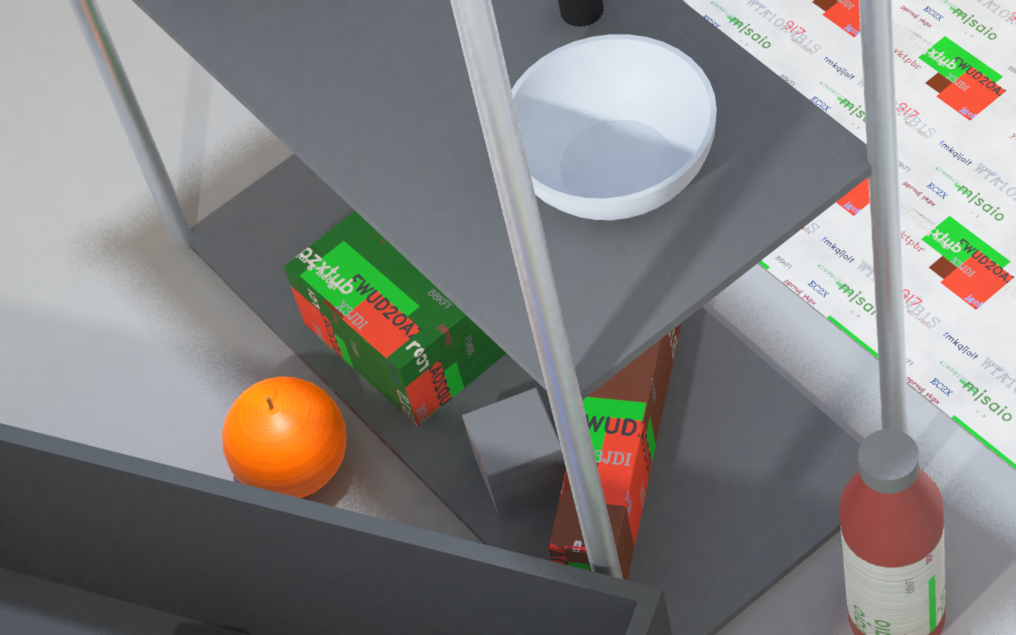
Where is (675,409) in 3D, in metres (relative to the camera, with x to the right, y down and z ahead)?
(0.098, 0.054, 1.506)

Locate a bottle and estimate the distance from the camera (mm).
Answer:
[893, 540], 1303 mm

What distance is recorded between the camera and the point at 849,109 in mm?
2813

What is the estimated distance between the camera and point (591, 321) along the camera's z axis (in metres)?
1.19

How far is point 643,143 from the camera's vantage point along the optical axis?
1.24 metres

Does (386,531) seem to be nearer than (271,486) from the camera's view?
Yes

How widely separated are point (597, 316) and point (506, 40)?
17.9cm

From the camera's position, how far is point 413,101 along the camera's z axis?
128.4 cm

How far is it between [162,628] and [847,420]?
0.41 m

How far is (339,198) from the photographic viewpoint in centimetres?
163.5

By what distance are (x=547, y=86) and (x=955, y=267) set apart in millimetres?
1501

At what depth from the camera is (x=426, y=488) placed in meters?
1.51

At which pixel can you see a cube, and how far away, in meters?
(517, 451), 1.452 meters

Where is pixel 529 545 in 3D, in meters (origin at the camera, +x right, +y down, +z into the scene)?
(0.012, 0.130, 1.469)

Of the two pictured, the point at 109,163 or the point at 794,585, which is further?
the point at 109,163

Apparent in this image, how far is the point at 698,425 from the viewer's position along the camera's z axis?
4.915 ft

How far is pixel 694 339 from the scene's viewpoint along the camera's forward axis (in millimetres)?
1533

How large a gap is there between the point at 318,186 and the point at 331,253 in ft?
0.40

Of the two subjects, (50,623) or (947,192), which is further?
(947,192)
